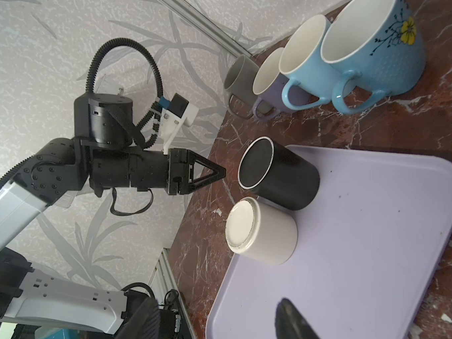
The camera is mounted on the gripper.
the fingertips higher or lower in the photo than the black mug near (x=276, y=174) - lower
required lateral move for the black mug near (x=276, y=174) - right
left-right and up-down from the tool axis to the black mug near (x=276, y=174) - 8.9 cm right; 4.5 cm down
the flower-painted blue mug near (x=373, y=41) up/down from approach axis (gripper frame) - 10.2 cm up
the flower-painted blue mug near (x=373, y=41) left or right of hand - right
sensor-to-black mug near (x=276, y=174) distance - 30.7 cm
